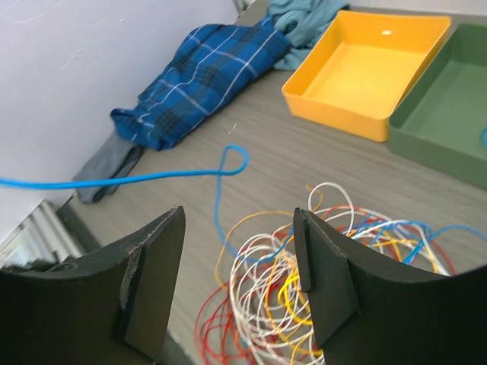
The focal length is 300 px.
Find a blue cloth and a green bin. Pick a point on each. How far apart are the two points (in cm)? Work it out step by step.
Blue cloth: at (218, 58), depth ≈ 59.5 cm
Green bin: at (437, 125), depth ≈ 42.3 cm
Offset across the image ≈ 36.7 cm
Depth offset = 59.5 - 42.3 = 17.2 cm
Straight-line distance = √(offset across the image² + depth offset²) = √(36.7² + 17.2²) = 40.5 cm
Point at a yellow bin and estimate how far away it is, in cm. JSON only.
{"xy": [347, 87], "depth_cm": 51.8}
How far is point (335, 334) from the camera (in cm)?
8.8
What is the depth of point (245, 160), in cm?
52.6
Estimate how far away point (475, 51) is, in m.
0.431
